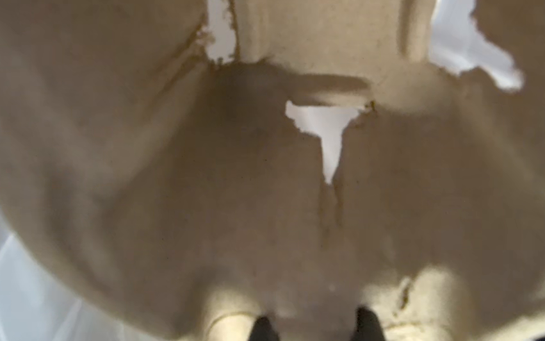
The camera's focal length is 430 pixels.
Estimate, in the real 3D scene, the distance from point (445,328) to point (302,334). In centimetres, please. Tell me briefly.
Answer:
Looks like 3.0 centimeters.
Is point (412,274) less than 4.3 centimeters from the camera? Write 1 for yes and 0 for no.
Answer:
0
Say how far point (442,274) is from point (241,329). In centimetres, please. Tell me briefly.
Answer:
Looks like 4.1 centimeters.
